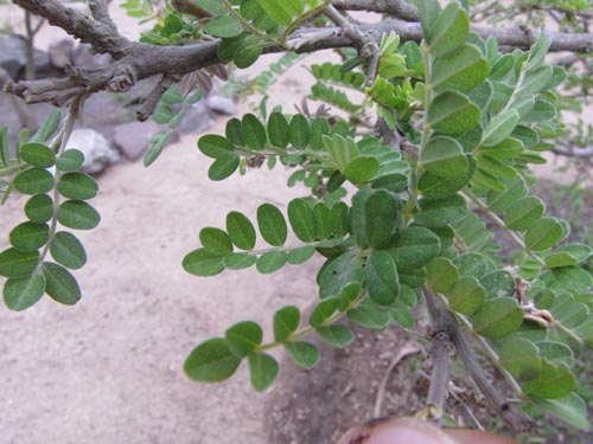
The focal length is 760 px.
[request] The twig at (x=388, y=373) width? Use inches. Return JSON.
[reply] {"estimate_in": 0.2}
